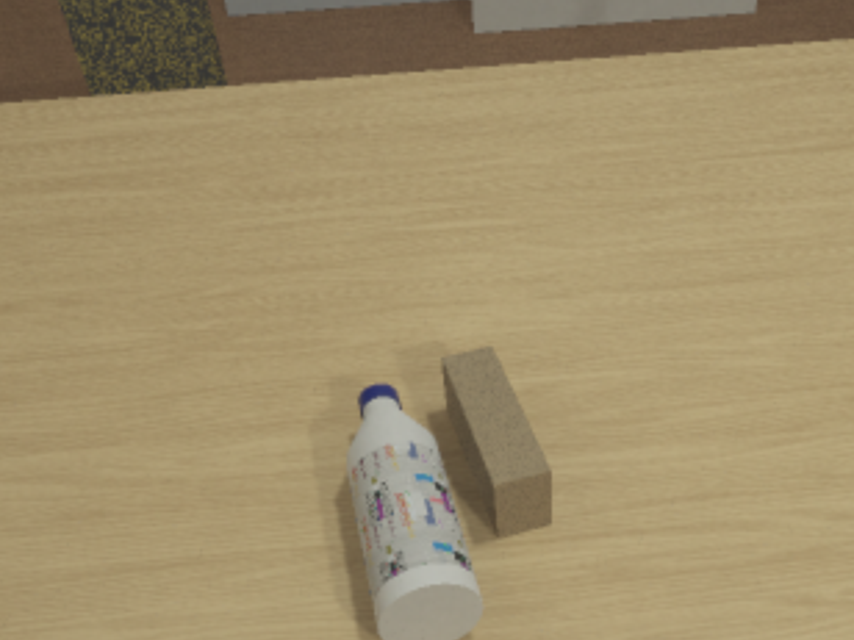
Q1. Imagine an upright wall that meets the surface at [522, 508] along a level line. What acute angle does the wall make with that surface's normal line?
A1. about 90°

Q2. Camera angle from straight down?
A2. about 51°

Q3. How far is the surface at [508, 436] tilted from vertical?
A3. about 90°

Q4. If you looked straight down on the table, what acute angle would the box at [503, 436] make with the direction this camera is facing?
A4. about 10°

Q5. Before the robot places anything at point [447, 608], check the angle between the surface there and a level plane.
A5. about 90°

